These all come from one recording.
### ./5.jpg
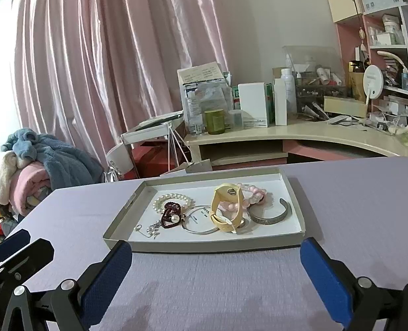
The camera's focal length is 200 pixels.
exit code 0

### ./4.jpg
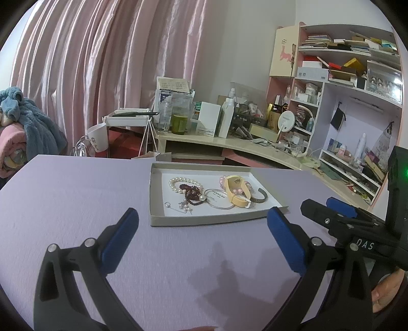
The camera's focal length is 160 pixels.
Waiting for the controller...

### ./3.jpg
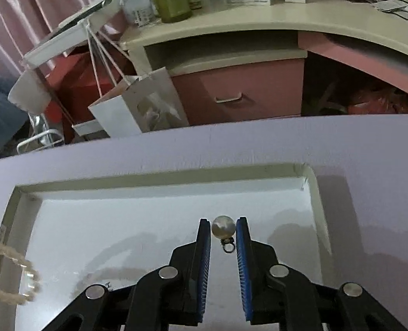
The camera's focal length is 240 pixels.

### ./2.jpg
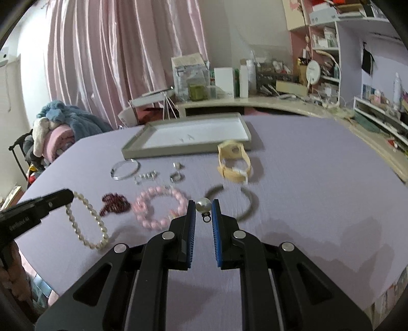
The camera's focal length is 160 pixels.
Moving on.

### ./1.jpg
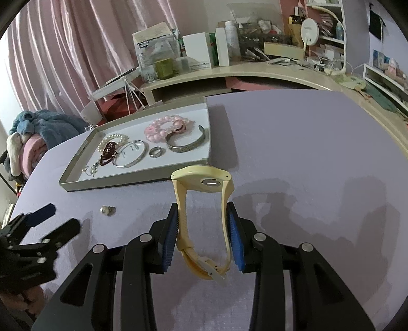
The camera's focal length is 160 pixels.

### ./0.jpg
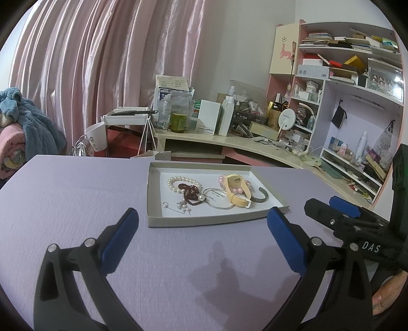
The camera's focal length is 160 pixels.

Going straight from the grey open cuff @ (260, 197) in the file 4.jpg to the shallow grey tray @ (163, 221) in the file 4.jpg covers 258 mm.
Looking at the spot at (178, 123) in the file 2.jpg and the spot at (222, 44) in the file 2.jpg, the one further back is the spot at (222, 44) in the file 2.jpg.
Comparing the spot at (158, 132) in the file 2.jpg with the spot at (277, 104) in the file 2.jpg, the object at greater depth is the spot at (277, 104) in the file 2.jpg.
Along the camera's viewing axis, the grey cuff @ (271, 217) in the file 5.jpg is 294 mm out.
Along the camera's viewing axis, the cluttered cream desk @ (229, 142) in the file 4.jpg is 865 mm out.
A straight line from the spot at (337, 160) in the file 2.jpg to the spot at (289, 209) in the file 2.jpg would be 203 mm long.
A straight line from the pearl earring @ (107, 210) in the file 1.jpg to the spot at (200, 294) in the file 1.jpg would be 157 mm long.
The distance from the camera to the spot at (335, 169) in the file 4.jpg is 741 mm.
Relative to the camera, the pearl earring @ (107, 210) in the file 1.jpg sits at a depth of 183 mm.
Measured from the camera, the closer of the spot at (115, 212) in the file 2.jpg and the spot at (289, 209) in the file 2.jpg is the spot at (289, 209) in the file 2.jpg.
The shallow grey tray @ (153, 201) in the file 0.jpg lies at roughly 289 mm from the camera.
